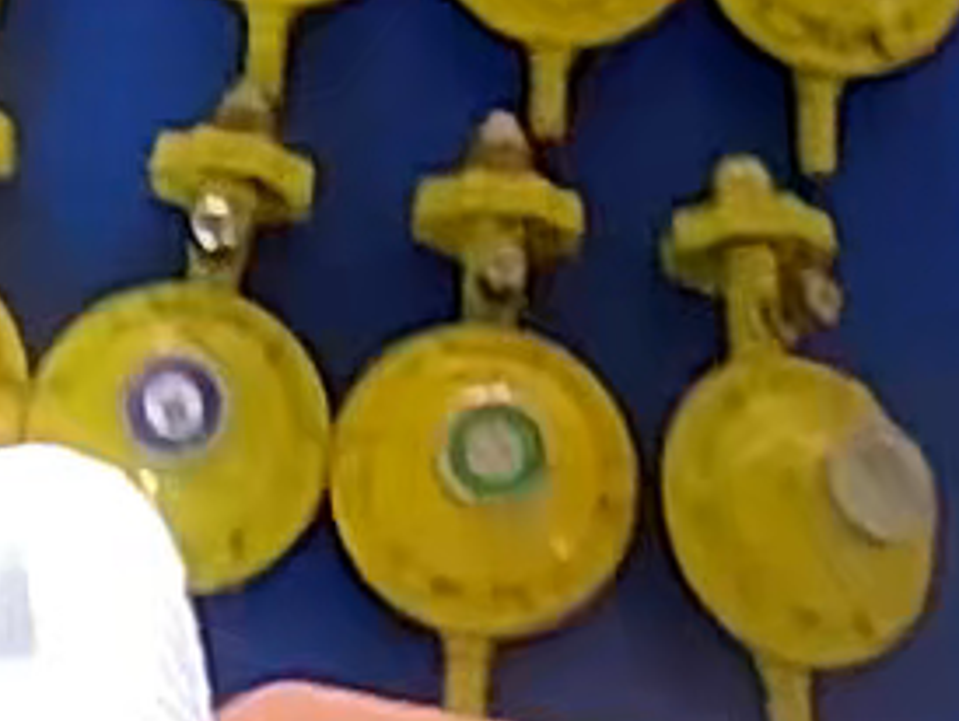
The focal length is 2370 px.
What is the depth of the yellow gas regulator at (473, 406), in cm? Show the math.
Endpoints: (507, 113), (477, 714)
True size ≈ 16.8 cm
Size in the image = √((507 − 477)² + (714 − 113)²) = 602 px
Depth = focal length × true size ÷ size in the image = 2370 × 16.8 ÷ 602 = 66.1 cm
